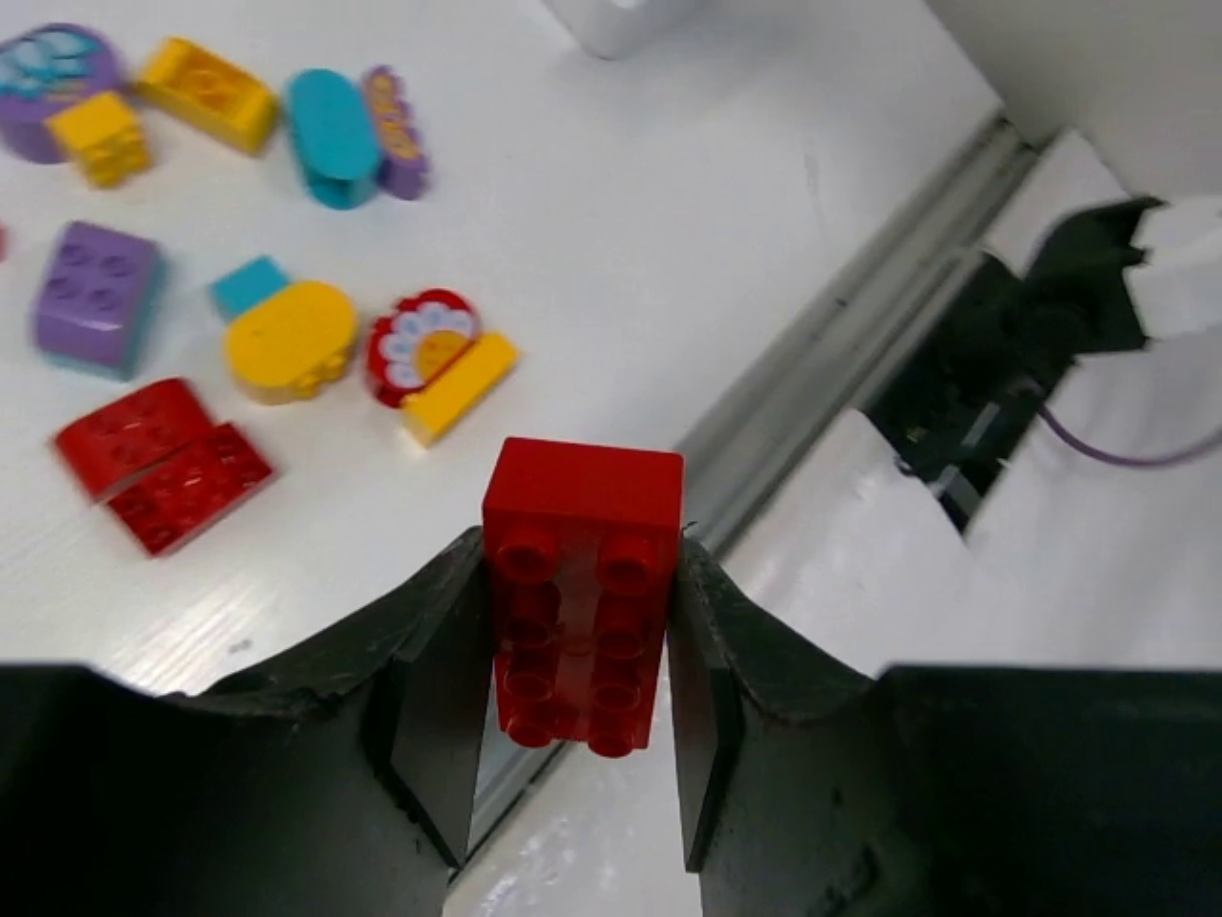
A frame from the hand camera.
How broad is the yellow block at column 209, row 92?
1.5 inches.
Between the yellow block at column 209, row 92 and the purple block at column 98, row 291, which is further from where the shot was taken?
The yellow block.
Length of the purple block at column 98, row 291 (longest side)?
2.4 inches.
